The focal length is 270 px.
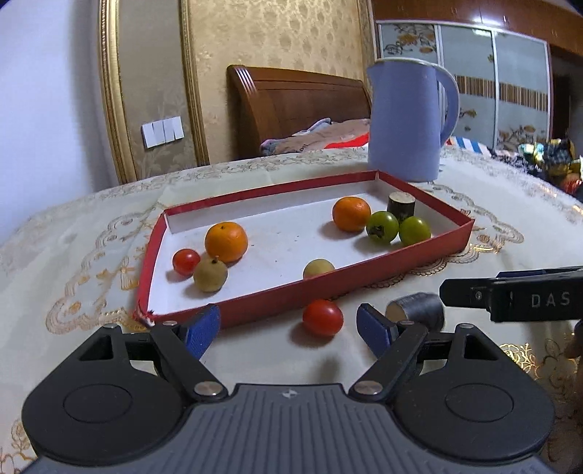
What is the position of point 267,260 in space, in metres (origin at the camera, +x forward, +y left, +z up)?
(0.270, 0.021, -0.017)

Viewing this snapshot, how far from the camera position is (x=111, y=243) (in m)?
0.329

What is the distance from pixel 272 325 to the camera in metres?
0.195

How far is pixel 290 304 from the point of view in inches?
7.77

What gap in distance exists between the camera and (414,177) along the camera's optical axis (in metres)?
0.453

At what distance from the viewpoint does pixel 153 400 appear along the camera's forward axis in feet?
0.168

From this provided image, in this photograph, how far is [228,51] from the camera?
1065 millimetres

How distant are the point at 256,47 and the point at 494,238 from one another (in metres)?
1.469

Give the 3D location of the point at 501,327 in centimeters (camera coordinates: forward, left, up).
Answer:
(15.8, -16.7, -6.7)

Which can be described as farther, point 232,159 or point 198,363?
point 232,159

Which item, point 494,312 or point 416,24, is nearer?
point 494,312

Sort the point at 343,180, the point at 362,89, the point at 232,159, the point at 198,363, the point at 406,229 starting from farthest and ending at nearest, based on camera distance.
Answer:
1. the point at 362,89
2. the point at 232,159
3. the point at 343,180
4. the point at 406,229
5. the point at 198,363

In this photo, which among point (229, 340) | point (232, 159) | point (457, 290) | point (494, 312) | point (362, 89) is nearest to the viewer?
point (494, 312)

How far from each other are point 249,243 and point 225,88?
3.711ft

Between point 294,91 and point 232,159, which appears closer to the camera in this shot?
point 232,159

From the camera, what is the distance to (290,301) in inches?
7.67

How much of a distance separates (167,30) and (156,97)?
29.7 cm

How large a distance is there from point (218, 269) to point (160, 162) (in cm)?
87.0

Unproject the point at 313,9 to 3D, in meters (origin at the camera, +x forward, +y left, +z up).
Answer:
(1.482, -0.182, 1.749)

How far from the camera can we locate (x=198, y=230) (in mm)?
330

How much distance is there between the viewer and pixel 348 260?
25.7 cm

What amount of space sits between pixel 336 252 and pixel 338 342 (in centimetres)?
11.2

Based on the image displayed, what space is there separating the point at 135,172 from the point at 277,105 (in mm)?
824
